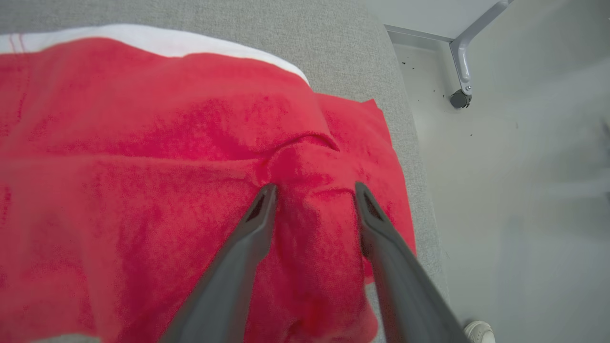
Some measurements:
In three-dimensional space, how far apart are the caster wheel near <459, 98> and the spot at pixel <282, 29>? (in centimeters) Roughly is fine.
Approximately 71cm.
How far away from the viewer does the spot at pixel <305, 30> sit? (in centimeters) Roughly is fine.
Depth: 23cm.
